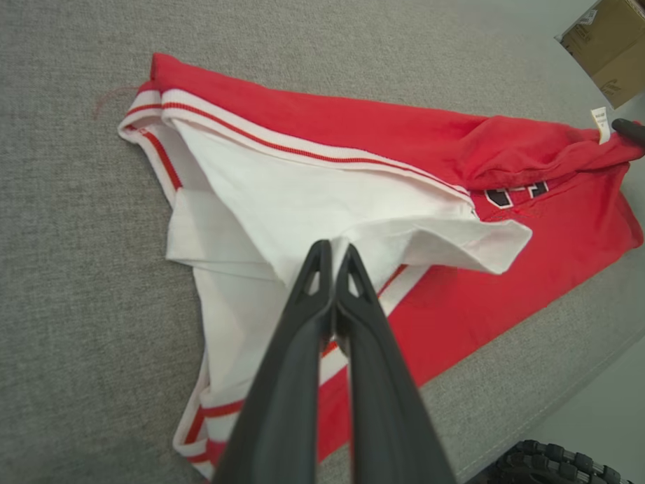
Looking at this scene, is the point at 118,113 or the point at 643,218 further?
the point at 643,218

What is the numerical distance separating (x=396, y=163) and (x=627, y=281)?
26.2cm

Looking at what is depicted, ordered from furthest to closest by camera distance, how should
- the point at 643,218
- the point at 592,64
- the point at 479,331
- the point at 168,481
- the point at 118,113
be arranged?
the point at 592,64 > the point at 643,218 > the point at 479,331 > the point at 118,113 > the point at 168,481

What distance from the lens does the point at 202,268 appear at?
13.4 centimetres

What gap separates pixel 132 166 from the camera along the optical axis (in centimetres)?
13.7

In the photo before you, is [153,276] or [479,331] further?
[479,331]

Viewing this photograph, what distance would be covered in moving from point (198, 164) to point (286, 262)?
0.187 feet

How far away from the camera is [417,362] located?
0.161m

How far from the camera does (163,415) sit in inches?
4.56

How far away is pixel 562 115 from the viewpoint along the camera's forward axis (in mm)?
355

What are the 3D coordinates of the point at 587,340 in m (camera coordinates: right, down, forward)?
(0.194, 0.072, 0.245)

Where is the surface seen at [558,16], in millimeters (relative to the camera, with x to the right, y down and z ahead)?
(636, -609, 877)

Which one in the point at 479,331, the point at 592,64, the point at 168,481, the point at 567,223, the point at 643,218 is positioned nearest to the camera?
the point at 168,481

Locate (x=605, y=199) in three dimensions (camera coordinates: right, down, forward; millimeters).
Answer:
(237, -35, 279)

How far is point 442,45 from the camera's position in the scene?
29.6cm

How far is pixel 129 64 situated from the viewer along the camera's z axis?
0.154 metres

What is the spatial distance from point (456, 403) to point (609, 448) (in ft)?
2.256

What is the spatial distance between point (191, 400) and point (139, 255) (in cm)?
5.6

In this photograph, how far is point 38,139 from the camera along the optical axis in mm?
125

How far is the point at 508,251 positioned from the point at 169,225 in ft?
0.523

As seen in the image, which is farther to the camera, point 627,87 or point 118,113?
point 627,87

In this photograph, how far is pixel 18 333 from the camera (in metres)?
0.104

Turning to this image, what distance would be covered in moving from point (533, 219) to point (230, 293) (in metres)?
0.209
